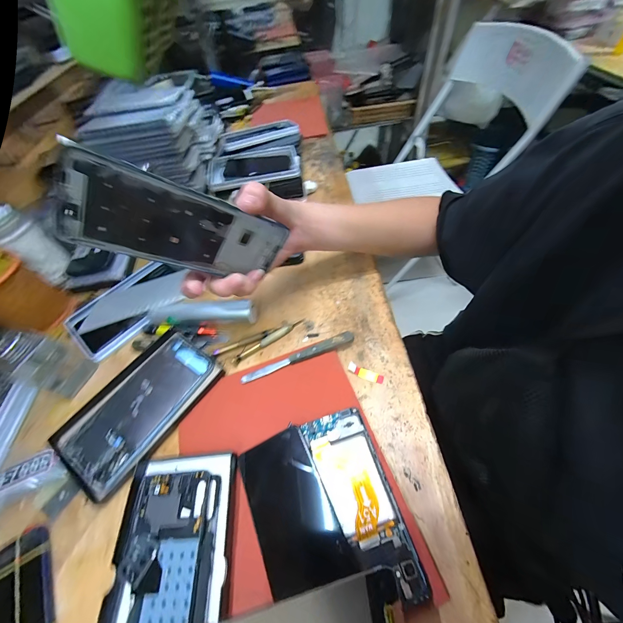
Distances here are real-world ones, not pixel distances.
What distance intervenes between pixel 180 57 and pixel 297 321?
110.0 cm

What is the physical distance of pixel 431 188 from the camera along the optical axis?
106.4cm

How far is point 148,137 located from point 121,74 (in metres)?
0.276

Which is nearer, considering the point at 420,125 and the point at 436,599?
the point at 436,599

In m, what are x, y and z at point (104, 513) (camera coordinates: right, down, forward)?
(-0.202, 0.198, 0.265)

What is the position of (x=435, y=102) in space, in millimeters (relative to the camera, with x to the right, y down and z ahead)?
(468, -789, 1021)

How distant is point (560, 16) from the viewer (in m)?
0.914

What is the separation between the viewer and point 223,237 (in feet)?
0.767

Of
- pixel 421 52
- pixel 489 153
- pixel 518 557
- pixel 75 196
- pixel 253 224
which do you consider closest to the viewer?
pixel 75 196

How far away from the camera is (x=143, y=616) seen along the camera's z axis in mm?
222

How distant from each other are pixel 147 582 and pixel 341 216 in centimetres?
40.7

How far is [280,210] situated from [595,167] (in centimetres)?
25.0

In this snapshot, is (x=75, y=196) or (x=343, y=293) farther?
(x=343, y=293)

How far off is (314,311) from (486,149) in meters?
1.381

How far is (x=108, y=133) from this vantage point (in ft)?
1.507

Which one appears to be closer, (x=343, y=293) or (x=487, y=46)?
(x=343, y=293)

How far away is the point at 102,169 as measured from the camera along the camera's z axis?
0.553 feet

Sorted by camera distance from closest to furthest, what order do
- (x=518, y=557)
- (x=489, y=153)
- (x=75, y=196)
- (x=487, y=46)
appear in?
1. (x=75, y=196)
2. (x=518, y=557)
3. (x=487, y=46)
4. (x=489, y=153)

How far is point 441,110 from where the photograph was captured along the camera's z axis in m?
1.061

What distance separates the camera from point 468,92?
95.4 centimetres

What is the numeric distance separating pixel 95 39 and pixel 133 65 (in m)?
0.026

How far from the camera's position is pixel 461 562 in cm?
22.9

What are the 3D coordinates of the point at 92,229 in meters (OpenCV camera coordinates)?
(-0.158, -0.059, 0.196)
